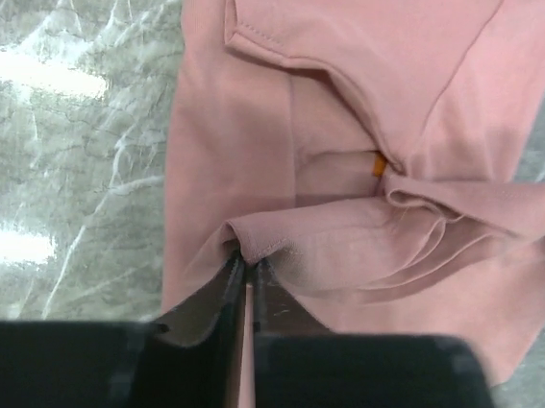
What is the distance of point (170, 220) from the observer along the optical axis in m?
0.194

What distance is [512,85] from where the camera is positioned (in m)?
0.258

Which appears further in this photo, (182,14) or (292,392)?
(182,14)

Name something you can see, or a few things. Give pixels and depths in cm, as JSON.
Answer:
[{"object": "orange neck label", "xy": [379, 165], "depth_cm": 22.7}]

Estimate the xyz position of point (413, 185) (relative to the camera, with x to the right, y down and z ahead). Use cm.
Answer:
(7.0, -0.9, 18.6)

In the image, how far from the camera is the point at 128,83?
6.97 inches

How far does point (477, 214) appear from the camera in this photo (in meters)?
0.178

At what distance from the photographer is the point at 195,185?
0.192 m

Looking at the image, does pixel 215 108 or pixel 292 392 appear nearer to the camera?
pixel 292 392

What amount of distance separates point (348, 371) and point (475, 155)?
25.1cm

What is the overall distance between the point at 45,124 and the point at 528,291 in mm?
273

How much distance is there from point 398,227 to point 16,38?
18.8 centimetres

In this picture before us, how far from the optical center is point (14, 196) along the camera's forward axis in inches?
6.66

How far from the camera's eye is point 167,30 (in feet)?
0.586

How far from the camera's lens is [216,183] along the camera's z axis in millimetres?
193

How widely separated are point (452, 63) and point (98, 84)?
199 mm

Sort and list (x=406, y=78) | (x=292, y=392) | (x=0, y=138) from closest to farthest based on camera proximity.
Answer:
(x=292, y=392)
(x=0, y=138)
(x=406, y=78)

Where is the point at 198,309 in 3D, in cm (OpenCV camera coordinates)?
(-1.7, 2.5, 8.6)
